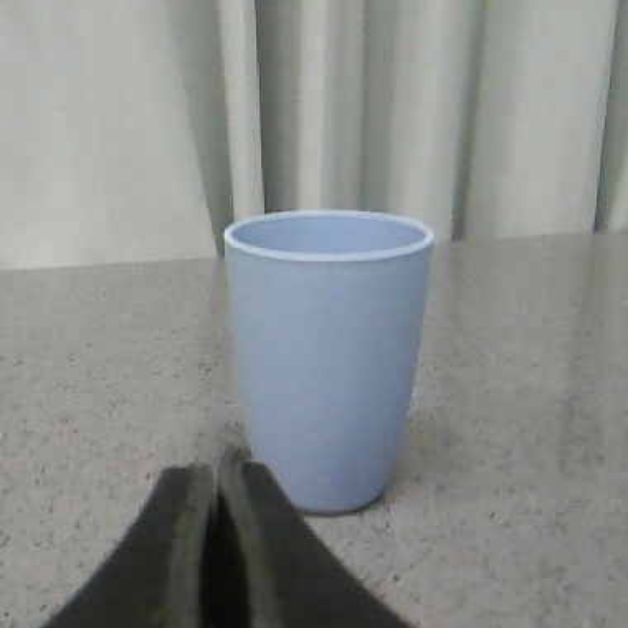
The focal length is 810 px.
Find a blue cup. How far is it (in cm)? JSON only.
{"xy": [328, 283], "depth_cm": 27.6}
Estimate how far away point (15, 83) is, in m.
0.636
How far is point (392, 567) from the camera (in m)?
0.288
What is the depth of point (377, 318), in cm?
28.3
